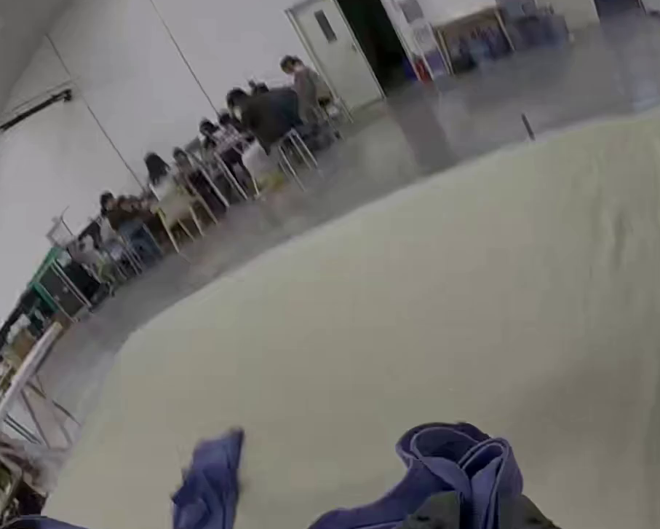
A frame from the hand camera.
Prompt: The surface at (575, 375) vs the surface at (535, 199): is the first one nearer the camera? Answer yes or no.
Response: Yes.

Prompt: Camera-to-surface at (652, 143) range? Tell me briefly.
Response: 0.558 m.

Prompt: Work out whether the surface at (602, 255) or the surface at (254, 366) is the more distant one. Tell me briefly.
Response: The surface at (254, 366) sits farther back.

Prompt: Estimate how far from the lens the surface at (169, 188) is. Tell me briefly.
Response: Close to 5.132 m.

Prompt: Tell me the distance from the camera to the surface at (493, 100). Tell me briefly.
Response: That's 3.392 m.

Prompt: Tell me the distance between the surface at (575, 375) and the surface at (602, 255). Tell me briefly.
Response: Roughly 0.187 m in a straight line.

